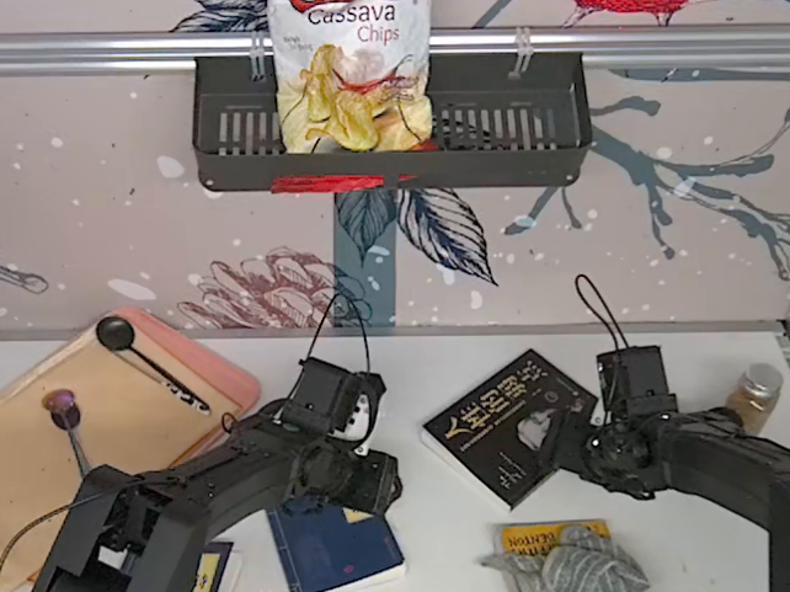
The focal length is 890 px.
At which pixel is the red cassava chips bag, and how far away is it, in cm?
(350, 25), 83.3 cm
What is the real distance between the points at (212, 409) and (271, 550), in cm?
22.1
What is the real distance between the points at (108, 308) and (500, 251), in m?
0.544
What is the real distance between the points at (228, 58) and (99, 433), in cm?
47.3
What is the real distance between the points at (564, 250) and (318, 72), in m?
0.483
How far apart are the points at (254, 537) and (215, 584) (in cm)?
9.1
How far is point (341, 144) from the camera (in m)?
0.878
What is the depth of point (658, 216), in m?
1.176
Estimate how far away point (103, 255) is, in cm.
120.3
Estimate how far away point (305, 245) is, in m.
1.193
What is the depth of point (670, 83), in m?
1.028
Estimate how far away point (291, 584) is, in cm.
98.1
